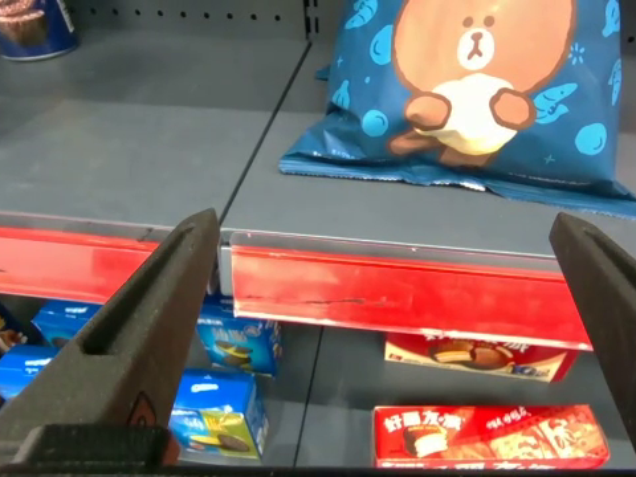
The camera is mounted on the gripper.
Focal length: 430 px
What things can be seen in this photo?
Grey shelves with red edge strips, a blue bag with a cartoon bear, blue boxes, red boxes, part of a dark blue container and two dark gripper fingers.

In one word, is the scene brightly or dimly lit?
Brightly

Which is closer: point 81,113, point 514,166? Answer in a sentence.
It's point 514,166.

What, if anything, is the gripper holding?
Nothing

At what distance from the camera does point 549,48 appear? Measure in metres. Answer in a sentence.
It's roughly 0.212 m from the lens.

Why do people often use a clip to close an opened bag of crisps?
It keeps out moist air so the crisps don't go stale as quickly.

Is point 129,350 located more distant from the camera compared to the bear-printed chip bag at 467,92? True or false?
False

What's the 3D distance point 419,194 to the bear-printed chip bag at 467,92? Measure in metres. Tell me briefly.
Just about 0.063 m.

